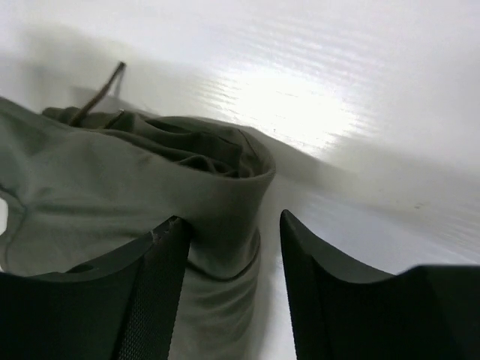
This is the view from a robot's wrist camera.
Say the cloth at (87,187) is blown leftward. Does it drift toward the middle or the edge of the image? the edge
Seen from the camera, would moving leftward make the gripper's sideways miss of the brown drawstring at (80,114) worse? no
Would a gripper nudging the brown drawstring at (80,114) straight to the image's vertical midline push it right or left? right
